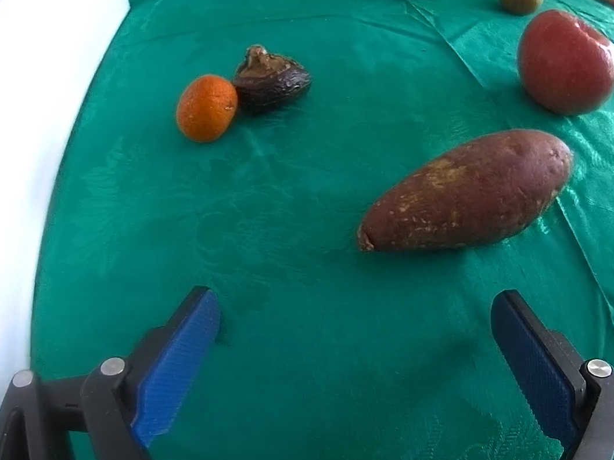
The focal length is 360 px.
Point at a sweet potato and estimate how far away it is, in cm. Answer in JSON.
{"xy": [466, 199], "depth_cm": 11.4}
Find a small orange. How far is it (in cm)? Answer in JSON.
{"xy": [205, 108], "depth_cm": 14.7}
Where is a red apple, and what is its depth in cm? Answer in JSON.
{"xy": [567, 62], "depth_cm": 16.3}
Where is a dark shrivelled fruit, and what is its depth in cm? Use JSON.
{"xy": [271, 80], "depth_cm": 15.9}
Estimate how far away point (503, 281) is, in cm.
12.6
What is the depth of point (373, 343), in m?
0.11
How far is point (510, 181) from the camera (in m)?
0.11
